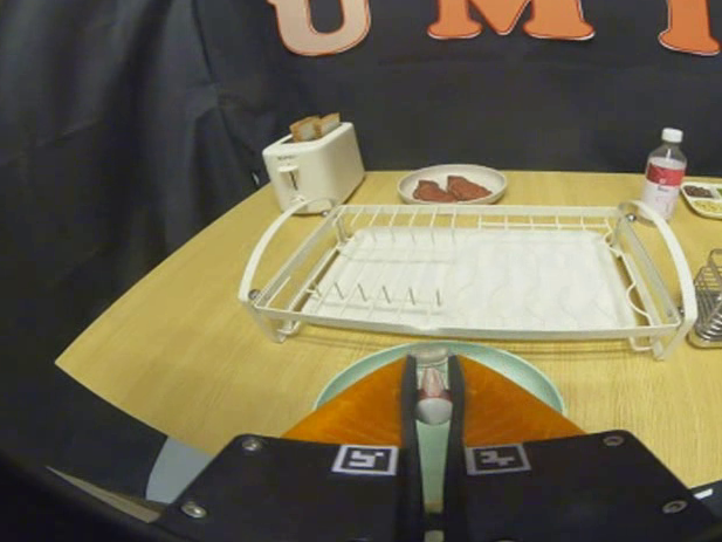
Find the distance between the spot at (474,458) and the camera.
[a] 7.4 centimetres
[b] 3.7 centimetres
[a]

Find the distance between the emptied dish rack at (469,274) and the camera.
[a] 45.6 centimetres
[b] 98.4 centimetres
[a]

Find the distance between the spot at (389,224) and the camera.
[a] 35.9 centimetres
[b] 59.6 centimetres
[b]

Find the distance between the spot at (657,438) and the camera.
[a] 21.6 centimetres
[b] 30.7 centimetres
[a]

